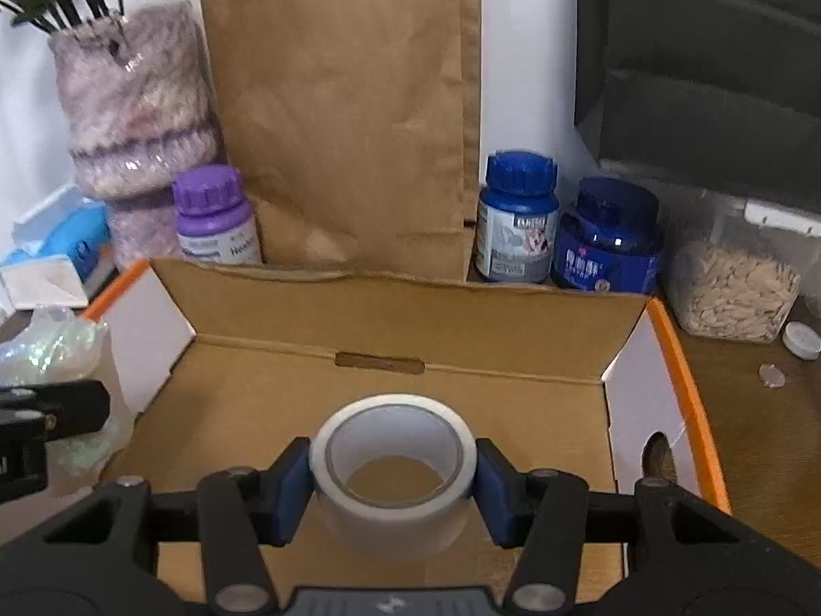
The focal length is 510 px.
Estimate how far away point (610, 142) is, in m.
0.260
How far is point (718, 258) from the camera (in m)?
0.296
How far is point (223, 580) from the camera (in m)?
0.059
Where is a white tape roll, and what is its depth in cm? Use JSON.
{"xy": [378, 427], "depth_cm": 14.4}
